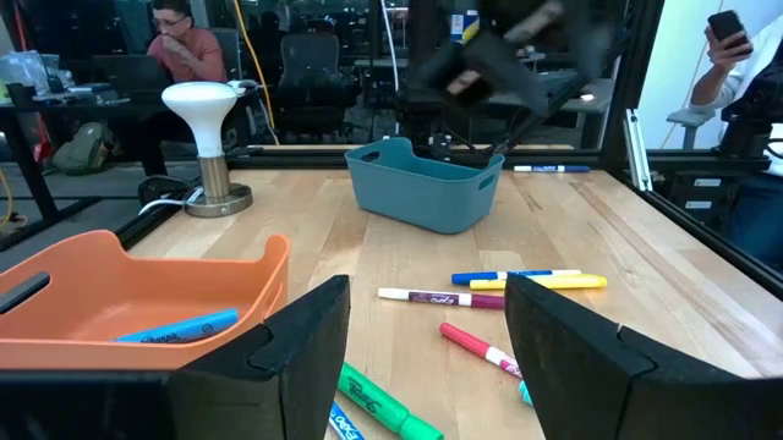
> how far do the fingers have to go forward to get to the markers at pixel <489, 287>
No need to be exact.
The approach-axis offset between the TCP and the markers at pixel <489, 287> is 0.26 m.
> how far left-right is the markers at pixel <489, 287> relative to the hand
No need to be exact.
Lining my fingers up with the markers at pixel <489, 287> takes a sideways move of 0.08 m right.
